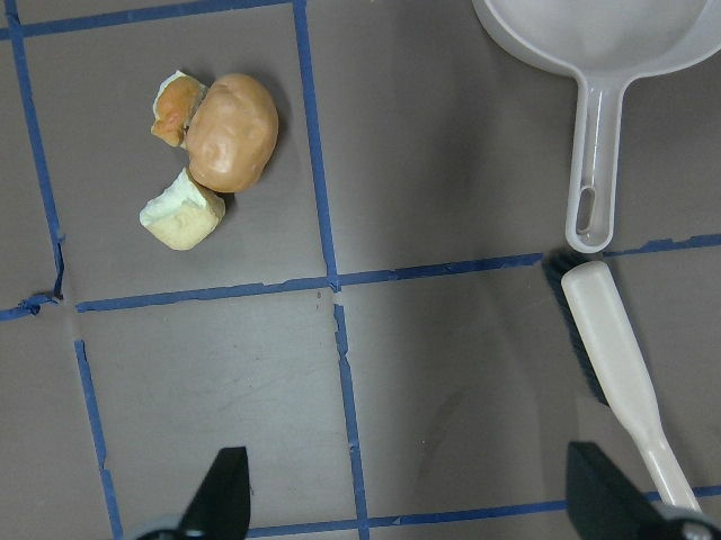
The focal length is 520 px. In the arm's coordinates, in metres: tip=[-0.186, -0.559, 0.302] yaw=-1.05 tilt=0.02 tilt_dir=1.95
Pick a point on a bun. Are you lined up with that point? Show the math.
Bun: at (231, 132)
Spot straight below the gripper: (386, 297)
Offset right in the image ~ -0.117 m
Offset up in the image ~ 0.138 m
Image right, in the arm's axes = (cos(yaw), sin(yaw)) = (cos(-1.05), sin(-1.05)) = (0.498, -0.867)
Image up, in the arm's axes = (-sin(yaw), cos(yaw)) = (0.867, 0.498)
Move = offset right * image right + offset up * image up = -0.117 * (0.498, -0.867) + 0.138 * (0.867, 0.498) = (0.061, 0.170) m
Goal = tip + move = (-0.186, -0.559) + (0.061, 0.170) = (-0.125, -0.389) m
Distance to move = sqrt(0.061**2 + 0.170**2) = 0.181 m
Lined up (within 0.02 m)? 0.181 >= 0.02, so no
